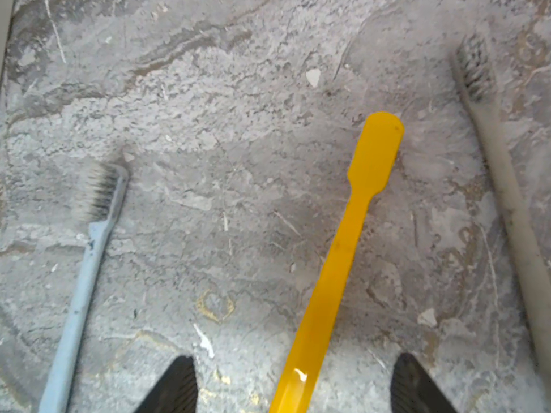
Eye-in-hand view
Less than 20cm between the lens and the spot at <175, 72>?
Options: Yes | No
Yes
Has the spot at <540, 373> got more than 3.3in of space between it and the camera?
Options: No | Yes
Yes
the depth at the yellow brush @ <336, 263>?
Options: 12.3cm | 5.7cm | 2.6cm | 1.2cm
12.3cm
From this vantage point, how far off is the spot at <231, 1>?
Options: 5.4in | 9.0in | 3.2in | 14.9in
5.4in
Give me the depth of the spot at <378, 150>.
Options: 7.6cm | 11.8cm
11.8cm
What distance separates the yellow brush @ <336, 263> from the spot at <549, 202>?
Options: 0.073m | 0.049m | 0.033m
0.073m
